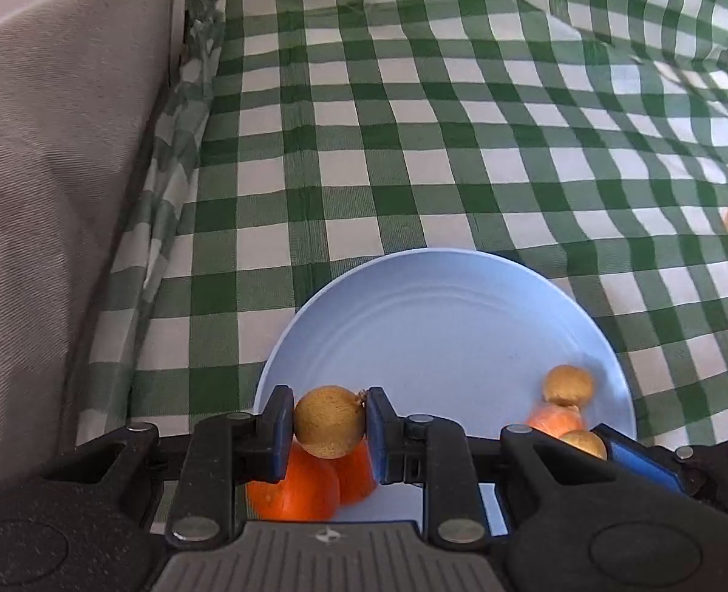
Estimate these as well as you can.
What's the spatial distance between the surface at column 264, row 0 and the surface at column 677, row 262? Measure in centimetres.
Just about 44.3 cm.

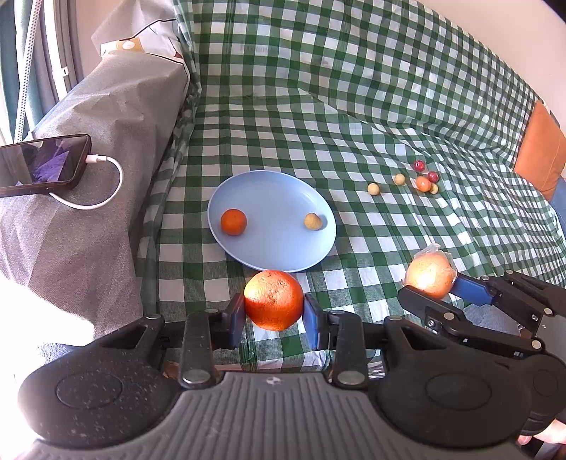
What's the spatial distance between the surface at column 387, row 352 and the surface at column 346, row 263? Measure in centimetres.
Just about 33.2 cm.

